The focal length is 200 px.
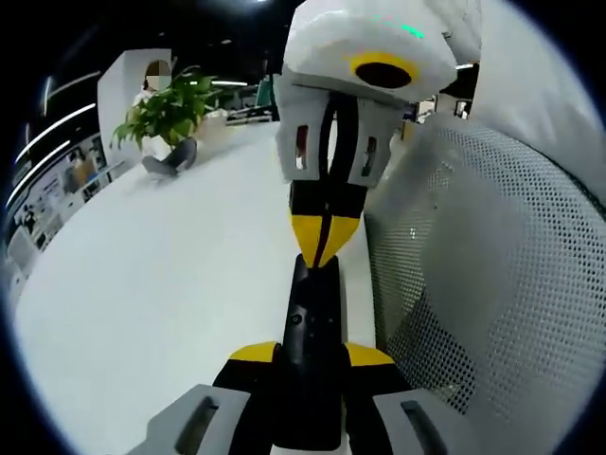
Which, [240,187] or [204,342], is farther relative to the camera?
[240,187]

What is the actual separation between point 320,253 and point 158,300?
0.540 ft

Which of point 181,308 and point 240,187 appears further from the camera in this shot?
point 240,187

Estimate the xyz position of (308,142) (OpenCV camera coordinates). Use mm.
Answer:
(-3, -56, 103)

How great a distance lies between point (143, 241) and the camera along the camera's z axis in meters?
0.217

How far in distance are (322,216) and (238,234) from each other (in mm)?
131

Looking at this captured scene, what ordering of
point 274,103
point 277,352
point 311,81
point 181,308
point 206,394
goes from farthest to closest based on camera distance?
point 274,103 → point 181,308 → point 277,352 → point 311,81 → point 206,394

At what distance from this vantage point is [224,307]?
0.493 feet

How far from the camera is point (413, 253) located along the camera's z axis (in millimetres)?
170

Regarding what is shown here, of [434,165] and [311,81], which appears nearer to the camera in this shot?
[311,81]

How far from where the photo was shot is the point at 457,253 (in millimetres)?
127

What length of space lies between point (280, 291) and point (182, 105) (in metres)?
0.538

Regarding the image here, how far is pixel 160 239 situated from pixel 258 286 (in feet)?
0.585

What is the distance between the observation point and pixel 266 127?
0.949 meters

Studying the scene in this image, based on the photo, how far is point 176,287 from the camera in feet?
0.531

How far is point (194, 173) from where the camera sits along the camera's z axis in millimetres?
411

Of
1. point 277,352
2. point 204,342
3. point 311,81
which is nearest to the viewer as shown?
point 311,81

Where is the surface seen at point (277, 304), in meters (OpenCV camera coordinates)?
(-0.028, 0.049, 0.155)

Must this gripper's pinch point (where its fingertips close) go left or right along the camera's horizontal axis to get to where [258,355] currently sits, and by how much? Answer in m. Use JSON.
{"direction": "left", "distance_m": 0.025}

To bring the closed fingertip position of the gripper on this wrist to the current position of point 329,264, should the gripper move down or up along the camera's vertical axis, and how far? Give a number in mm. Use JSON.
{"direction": "up", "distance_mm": 33}

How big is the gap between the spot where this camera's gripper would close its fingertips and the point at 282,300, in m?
0.041

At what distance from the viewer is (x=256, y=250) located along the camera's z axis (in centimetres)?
20.3

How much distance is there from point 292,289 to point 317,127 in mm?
109

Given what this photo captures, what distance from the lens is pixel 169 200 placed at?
308 millimetres

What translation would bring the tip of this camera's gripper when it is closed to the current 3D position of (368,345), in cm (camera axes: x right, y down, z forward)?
(4.2, 2.2, 0.1)

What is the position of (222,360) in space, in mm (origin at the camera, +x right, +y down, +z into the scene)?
(-65, 84, 115)

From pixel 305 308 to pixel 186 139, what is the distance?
22.18 inches
